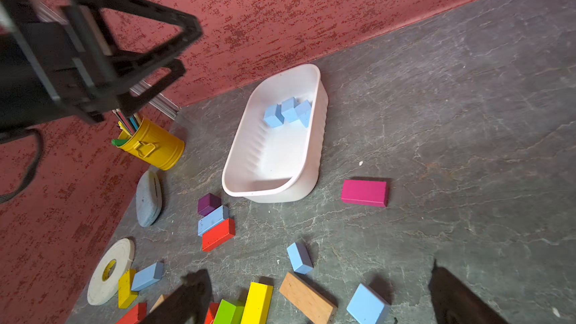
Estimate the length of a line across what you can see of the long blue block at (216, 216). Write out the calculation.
True span ≈ 6.7 cm
Edge pixels: (198, 229), (228, 209)
Span in the image = sqrt((228 - 198)^2 + (229 - 209)^2) = 36 px
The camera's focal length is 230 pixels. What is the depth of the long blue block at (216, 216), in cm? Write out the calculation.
Distance from the camera = focal length * true span / span in the image = 230 * 6.7 / 36 = 42.8 cm
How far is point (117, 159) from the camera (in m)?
0.68
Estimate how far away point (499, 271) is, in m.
0.22
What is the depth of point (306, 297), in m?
0.27
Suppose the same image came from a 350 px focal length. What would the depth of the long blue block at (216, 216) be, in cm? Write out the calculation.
Distance from the camera = focal length * true span / span in the image = 350 * 6.7 / 36 = 65.1 cm
